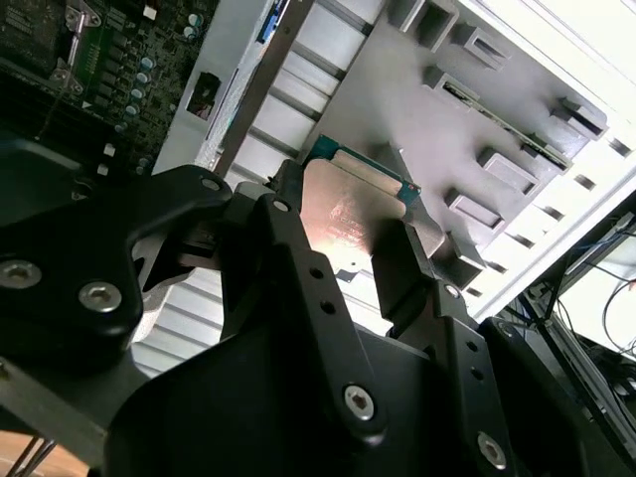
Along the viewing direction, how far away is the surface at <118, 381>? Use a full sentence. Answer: In camera coordinates, the surface at <118, 381> has a depth of 6 cm.
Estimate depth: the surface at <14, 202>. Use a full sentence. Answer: The camera sees the surface at <14, 202> at a depth of 28 cm.
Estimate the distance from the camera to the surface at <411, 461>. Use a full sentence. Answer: The camera is separated from the surface at <411, 461> by 6 cm.
